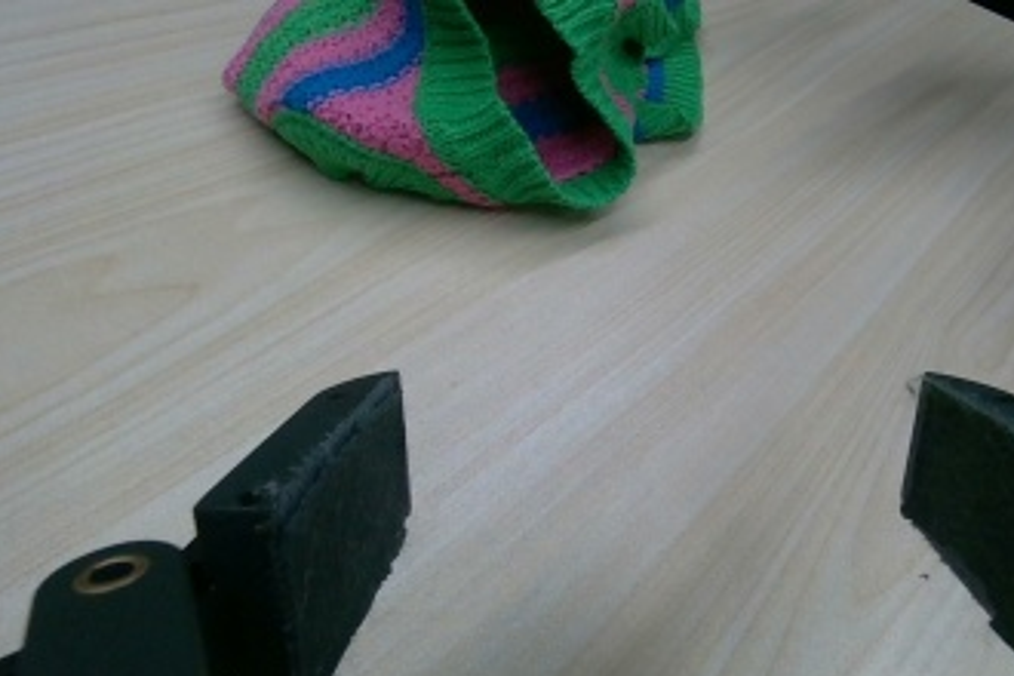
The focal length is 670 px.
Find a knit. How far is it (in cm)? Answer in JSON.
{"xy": [456, 93], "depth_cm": 18.2}
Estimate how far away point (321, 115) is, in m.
0.182
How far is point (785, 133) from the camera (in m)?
0.264
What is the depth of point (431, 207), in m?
0.203
